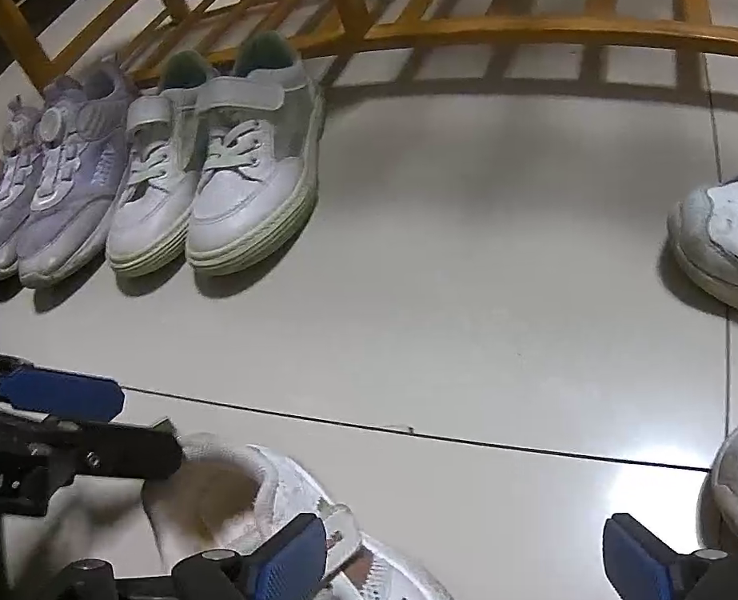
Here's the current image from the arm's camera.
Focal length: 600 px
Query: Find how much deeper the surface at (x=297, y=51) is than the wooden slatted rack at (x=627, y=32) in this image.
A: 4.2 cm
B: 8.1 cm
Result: B
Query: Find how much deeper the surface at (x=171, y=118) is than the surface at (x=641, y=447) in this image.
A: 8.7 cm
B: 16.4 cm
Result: B
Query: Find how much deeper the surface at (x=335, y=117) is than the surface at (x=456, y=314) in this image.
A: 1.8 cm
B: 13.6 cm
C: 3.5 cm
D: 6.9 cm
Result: B
